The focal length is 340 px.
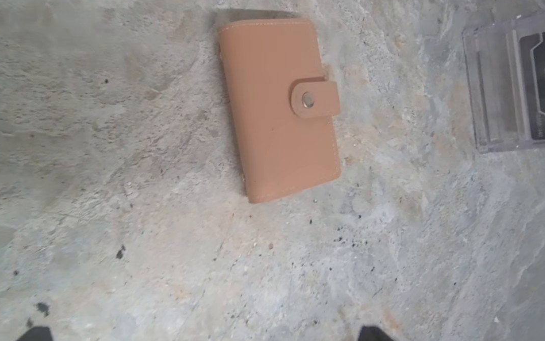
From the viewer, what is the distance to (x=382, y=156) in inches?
11.56

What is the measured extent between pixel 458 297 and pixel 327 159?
0.191 metres

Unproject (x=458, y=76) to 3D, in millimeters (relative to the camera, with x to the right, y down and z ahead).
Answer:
(165, -82, 344)

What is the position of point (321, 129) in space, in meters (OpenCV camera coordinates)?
(0.031, -0.026, 0.241)

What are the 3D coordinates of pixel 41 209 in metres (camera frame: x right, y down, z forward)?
(-0.122, 0.020, 0.161)

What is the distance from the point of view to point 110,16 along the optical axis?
0.581ft

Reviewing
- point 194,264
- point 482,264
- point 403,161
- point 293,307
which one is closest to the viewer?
point 194,264

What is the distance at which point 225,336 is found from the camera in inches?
8.72

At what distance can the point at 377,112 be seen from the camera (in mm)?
290

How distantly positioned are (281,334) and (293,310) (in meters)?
0.016

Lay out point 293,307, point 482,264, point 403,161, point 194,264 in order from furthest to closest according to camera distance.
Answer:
point 482,264 → point 403,161 → point 293,307 → point 194,264

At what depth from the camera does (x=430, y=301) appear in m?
0.323

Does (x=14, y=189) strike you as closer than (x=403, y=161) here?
Yes

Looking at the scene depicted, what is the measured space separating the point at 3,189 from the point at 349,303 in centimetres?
24.2

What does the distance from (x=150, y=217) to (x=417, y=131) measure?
23.4 centimetres

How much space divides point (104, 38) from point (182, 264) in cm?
13.3

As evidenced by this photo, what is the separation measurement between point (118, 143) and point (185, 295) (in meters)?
0.095

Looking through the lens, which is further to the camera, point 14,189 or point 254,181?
point 254,181

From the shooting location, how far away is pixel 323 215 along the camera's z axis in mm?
262

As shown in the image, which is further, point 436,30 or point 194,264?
point 436,30

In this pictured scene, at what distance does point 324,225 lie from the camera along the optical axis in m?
0.262

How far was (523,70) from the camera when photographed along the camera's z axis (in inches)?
13.97

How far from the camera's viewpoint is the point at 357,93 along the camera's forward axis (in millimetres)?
278
